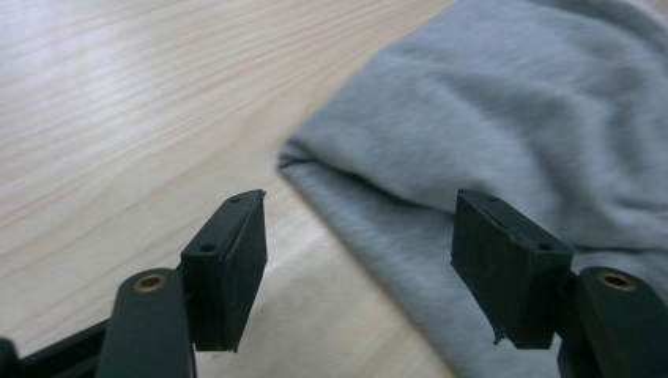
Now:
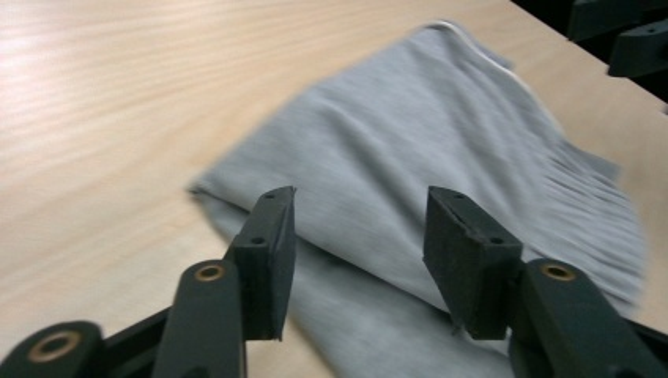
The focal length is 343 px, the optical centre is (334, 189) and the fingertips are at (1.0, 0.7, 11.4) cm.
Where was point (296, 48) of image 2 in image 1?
[374, 8]
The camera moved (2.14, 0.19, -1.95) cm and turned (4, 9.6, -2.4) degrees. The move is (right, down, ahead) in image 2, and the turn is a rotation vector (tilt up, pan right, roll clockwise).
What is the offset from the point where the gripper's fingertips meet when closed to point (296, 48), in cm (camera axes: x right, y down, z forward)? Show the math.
Match in image 1: (374, 8)
Lens distortion: small
With the camera's turn undone = (374, 8) rotated by (-4, -9.6, 2.4) degrees = (323, 39)
Shift in x = 323 − 296 = 27 px
Pixels from centre = 323 − 334 = -11 px
Depth = (focal length × move right − pixels from centre × move ahead) ÷ shift = (343 × 2.14 − (-11) × (-1.95)) ÷ 27 = (734.02 − 21.45) ÷ 27 = 712.57 ÷ 27 = 26.4 cm
Right of the camera = (x − centre x) × depth ÷ focal length = (296 − 334) × 26.4 ÷ 343 = -2.9 cm
Down from the camera = (y − centre y) × depth ÷ focal length = (48 − 189) × 26.4 ÷ 343 = -10.9 cm
From the fingertips = (right, down, depth) − fingertips = (-2.9, -10.9, 26.4) − (1.0, 0.7, 11.4) = (-3.9, -11.6, 15.0) cm
Would the fingertips close on that exact spot? no
